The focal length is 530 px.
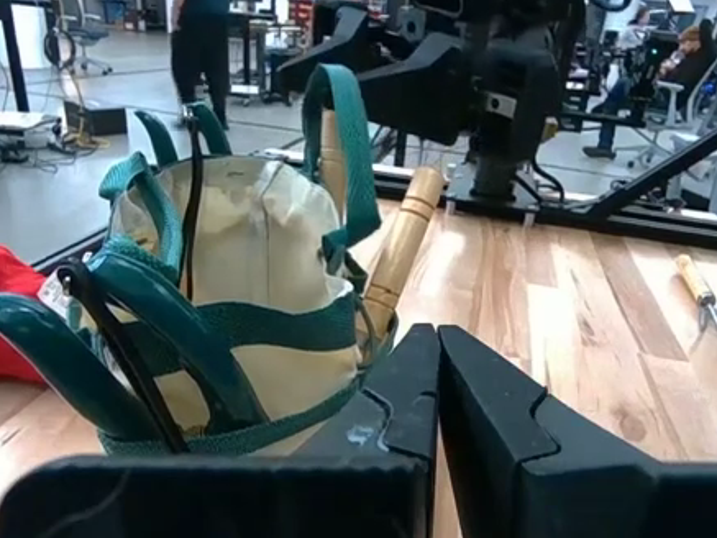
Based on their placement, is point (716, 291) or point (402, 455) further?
point (716, 291)

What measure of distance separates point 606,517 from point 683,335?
533 millimetres

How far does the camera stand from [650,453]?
0.345m

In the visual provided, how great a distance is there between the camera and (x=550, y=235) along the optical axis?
2.324 feet

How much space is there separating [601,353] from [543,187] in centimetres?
44.6

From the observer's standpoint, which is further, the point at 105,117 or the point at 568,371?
the point at 105,117

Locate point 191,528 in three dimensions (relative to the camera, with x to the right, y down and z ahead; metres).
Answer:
(-0.011, 0.018, 0.037)

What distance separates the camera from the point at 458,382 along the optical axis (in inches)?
3.27

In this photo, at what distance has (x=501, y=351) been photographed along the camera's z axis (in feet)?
1.453

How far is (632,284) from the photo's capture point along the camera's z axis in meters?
0.582

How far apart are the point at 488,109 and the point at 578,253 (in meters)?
0.421

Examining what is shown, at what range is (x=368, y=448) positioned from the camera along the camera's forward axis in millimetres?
60

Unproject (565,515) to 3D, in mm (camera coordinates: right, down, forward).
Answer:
(18, 22, 46)

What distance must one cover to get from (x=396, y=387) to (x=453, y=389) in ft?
0.046

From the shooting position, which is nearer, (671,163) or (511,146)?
(511,146)

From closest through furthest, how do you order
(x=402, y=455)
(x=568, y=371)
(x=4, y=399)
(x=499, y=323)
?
(x=402, y=455) → (x=4, y=399) → (x=568, y=371) → (x=499, y=323)

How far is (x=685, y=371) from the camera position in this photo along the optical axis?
16.96 inches

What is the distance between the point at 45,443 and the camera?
31.2cm

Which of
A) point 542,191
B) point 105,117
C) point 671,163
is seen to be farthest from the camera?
point 105,117

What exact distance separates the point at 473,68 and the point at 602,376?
271 mm

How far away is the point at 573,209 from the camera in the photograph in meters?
0.753

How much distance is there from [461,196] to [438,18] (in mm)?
455

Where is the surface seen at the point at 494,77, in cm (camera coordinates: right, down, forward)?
(7.6, -10.6, 29.0)
